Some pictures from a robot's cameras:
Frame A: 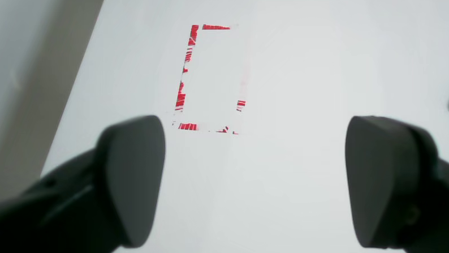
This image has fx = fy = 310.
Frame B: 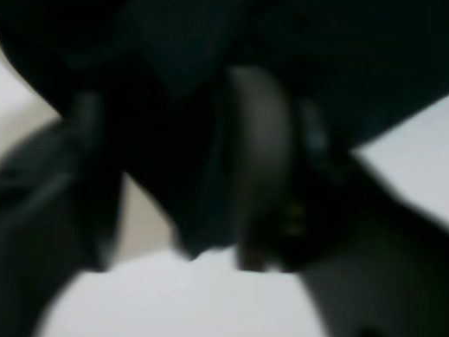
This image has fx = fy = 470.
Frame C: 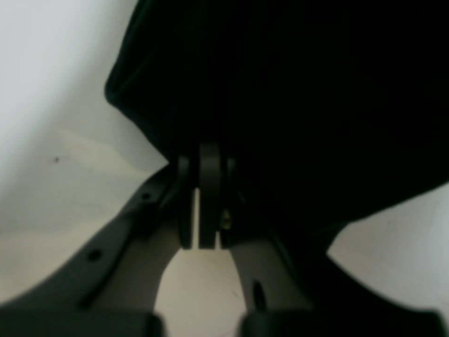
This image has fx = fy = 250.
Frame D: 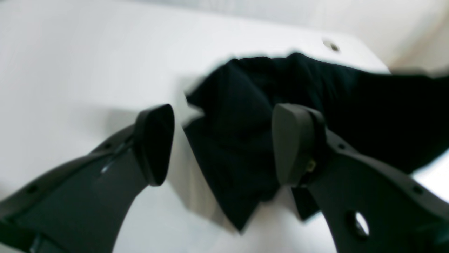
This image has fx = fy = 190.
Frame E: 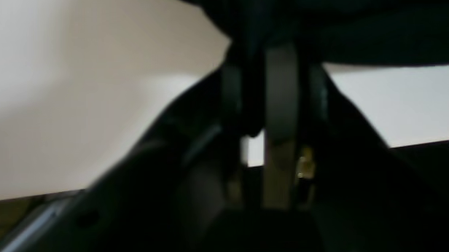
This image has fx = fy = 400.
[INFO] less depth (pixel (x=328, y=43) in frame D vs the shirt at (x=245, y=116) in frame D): The shirt at (x=245, y=116) in frame D.
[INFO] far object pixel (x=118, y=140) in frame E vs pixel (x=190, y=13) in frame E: Pixel (x=118, y=140) in frame E.
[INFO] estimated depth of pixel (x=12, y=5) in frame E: 19 centimetres.
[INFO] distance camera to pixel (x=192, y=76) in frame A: 40 centimetres.
